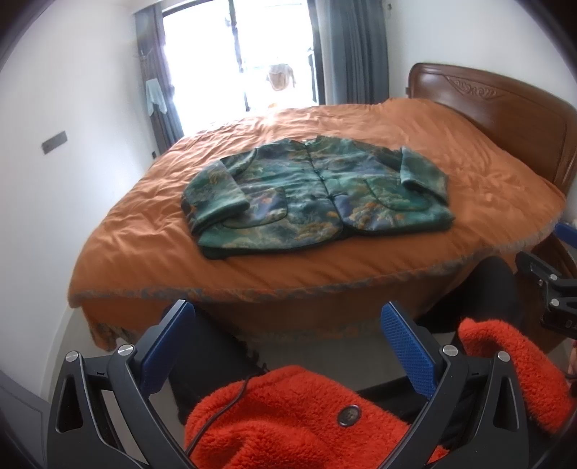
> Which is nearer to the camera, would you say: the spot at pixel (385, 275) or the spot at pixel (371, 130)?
spot at pixel (385, 275)
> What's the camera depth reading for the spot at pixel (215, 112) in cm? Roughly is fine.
244
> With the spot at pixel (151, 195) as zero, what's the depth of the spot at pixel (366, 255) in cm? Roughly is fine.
-24
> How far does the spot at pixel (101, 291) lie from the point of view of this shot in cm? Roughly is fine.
36
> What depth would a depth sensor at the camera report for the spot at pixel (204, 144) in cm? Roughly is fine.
99
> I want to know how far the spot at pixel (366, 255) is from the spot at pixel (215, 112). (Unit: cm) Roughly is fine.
289
